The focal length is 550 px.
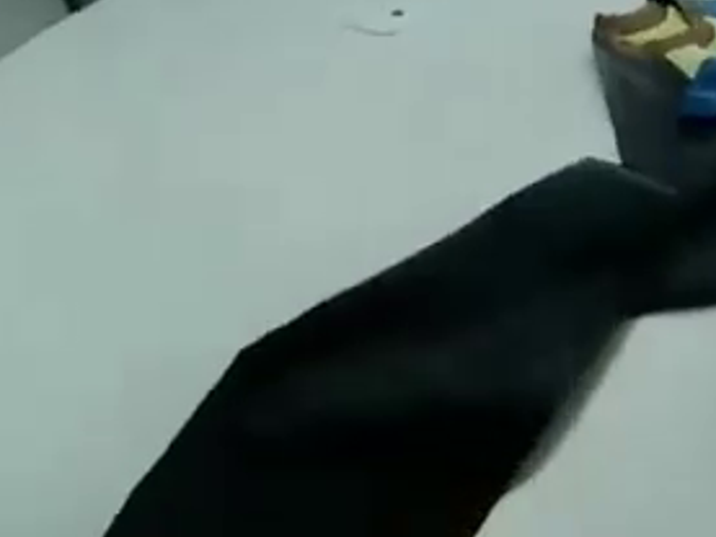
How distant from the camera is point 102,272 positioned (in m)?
0.232

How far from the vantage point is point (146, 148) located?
306 millimetres

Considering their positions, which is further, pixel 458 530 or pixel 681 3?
pixel 681 3

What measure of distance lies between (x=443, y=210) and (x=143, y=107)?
0.243 meters

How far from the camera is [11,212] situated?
0.970 feet

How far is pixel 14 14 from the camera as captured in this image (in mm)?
1822

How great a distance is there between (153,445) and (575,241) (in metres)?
0.155

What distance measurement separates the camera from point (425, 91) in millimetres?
290

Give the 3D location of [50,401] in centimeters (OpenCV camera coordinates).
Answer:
(-11.9, 4.9, 18.4)

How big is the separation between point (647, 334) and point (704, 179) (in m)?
0.078

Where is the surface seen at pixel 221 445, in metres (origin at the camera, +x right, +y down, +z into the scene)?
(-0.040, 0.052, 0.153)

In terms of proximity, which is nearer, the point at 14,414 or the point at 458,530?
the point at 458,530

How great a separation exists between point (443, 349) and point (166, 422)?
94 mm

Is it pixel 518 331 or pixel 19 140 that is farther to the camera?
pixel 19 140

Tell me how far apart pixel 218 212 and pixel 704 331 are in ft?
0.674

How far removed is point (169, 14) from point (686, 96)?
504 mm

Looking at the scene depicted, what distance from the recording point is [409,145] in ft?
0.836

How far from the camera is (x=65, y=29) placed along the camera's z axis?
64.4cm

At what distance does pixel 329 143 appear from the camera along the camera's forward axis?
268 mm

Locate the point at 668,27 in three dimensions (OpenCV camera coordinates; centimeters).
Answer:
(21.9, -17.6, 31.5)

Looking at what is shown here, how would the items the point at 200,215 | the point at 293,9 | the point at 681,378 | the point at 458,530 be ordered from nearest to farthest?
1. the point at 458,530
2. the point at 681,378
3. the point at 200,215
4. the point at 293,9

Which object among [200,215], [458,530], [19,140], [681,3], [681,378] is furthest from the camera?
[19,140]

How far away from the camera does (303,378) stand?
0.161 m
